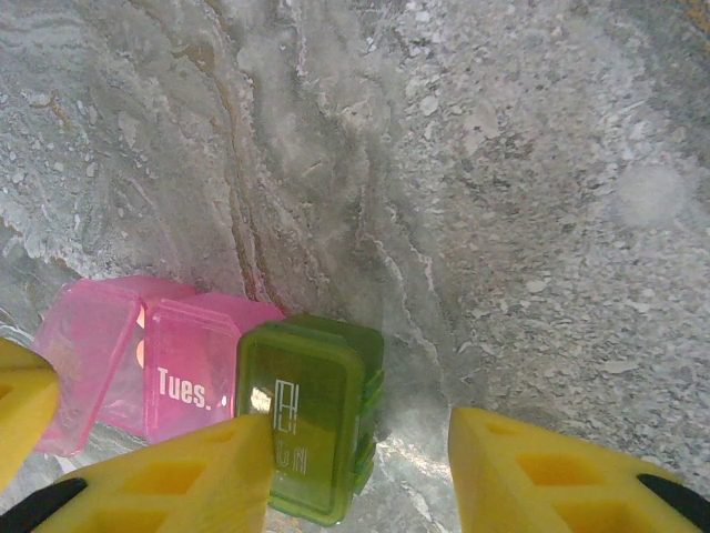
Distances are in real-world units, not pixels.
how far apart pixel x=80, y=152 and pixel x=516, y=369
14.6 centimeters
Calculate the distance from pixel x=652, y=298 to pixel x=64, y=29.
17.9 centimeters
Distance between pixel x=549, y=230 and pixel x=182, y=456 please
8.2 centimeters
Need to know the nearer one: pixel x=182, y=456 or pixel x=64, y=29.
pixel x=182, y=456
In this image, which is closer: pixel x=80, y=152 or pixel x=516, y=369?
pixel x=516, y=369
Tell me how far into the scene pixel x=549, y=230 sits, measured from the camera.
9.0 centimeters
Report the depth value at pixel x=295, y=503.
9.3 centimeters
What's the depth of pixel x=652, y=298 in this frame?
8.5 centimeters
